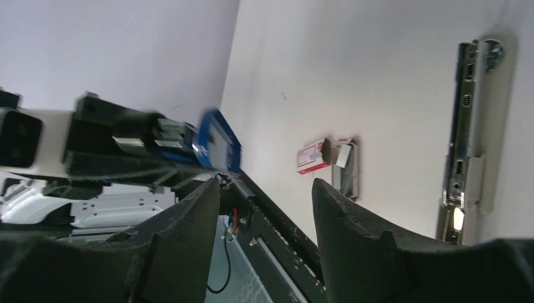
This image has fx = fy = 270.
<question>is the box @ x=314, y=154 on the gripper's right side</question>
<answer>Yes</answer>
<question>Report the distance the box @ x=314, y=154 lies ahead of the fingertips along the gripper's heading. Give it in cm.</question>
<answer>16.9</answer>
